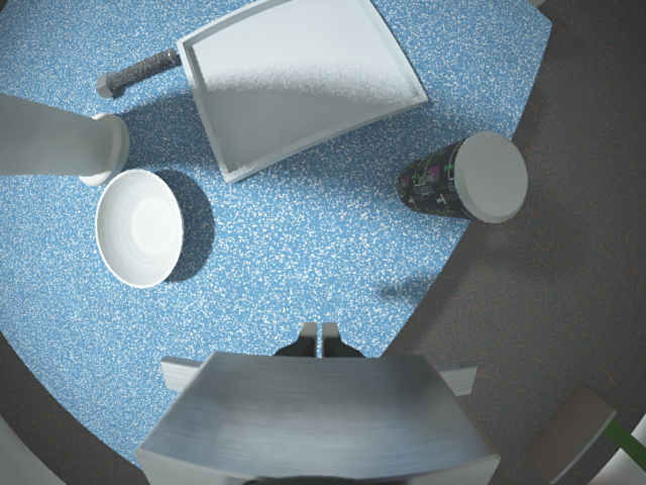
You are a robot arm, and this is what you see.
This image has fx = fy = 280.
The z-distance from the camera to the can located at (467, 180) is 131 mm.
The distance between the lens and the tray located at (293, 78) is 246 mm.
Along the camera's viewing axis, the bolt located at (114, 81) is 226 mm out.
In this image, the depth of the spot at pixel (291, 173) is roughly 263 mm.
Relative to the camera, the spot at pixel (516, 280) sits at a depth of 952 mm.
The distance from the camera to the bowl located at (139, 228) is 269 mm.
